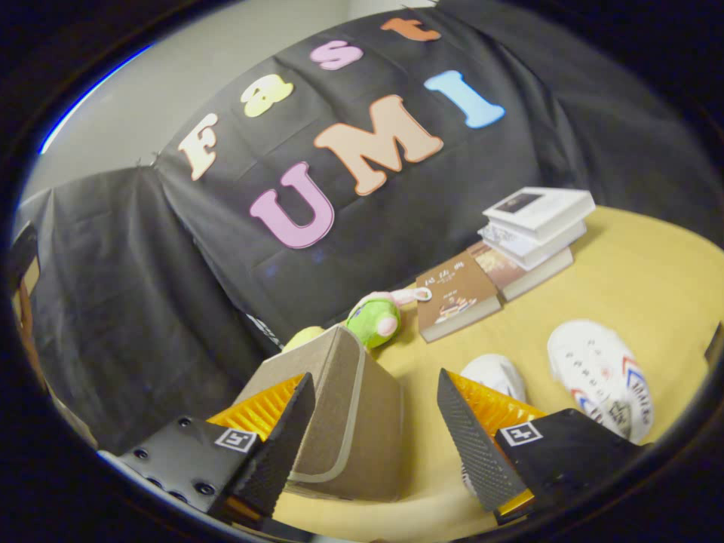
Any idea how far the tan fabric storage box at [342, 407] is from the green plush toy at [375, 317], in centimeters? They're about 30.2 centimeters apart.
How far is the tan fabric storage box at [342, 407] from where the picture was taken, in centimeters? Estimated at 22.4 centimeters.
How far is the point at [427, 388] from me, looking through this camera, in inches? Estimated at 13.9 inches.
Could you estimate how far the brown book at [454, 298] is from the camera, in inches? Roughly 19.3 inches from the viewpoint.
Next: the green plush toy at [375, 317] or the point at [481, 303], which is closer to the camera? It's the point at [481, 303].
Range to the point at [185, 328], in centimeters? The point at [185, 328] sits about 80.8 centimeters away.
